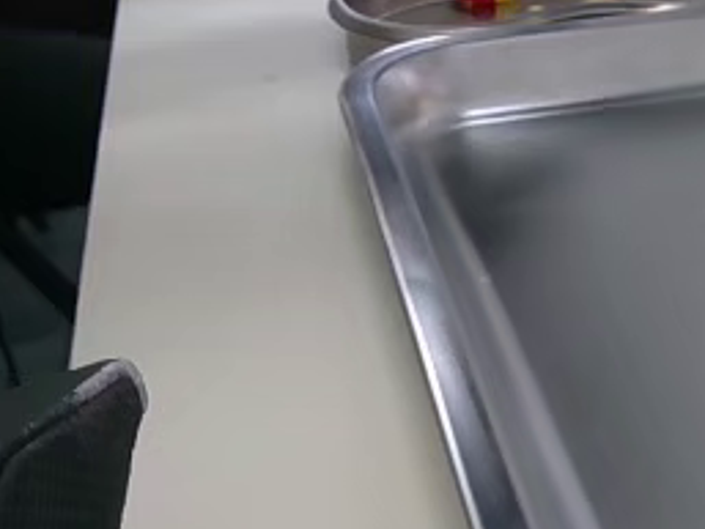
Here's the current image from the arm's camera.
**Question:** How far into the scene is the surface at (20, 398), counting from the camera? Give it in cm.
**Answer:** 9 cm

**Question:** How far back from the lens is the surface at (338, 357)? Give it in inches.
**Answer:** 11 in

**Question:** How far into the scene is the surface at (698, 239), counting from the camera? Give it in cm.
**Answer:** 30 cm

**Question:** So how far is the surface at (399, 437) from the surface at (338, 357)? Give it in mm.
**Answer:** 36 mm

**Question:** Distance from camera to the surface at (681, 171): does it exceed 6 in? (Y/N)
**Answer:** Y

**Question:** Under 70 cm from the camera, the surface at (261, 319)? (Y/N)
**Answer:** Y

